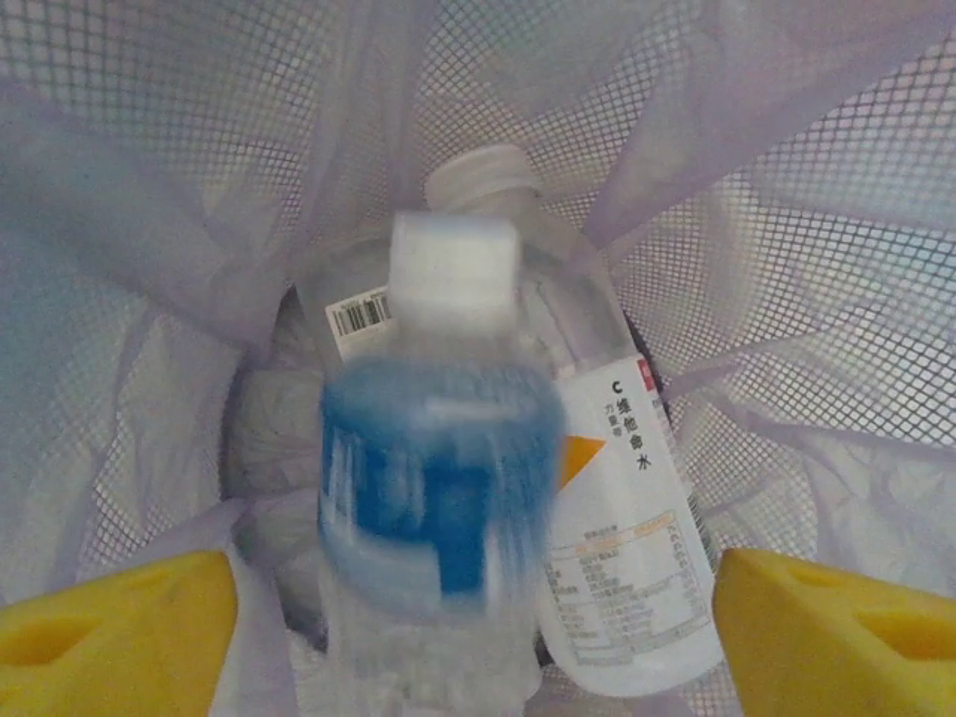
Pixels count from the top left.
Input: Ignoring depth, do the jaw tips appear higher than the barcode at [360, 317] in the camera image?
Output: No
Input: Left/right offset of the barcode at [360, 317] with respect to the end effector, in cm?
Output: Left: 4.3 centimetres
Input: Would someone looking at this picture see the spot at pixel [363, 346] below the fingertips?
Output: No
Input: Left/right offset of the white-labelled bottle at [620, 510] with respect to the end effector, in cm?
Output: Right: 4.3 centimetres
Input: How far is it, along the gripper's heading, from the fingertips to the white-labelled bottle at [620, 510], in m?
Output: 0.065 metres
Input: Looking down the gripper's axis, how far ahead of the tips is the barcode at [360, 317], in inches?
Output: 5.8 inches
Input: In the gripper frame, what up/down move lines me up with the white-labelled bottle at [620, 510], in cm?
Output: Down: 4.0 centimetres
